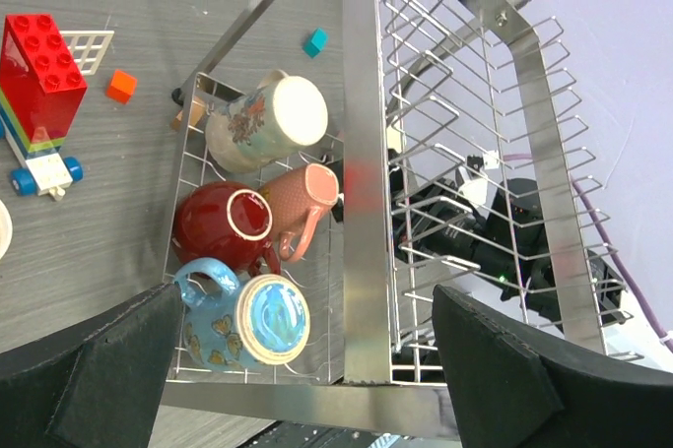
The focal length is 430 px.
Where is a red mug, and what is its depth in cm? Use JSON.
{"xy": [224, 214], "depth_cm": 43.1}
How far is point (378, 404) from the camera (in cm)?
20.3
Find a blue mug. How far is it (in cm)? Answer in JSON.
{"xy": [246, 320], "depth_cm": 37.2}
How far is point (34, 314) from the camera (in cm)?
41.3
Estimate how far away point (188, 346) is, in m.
0.43
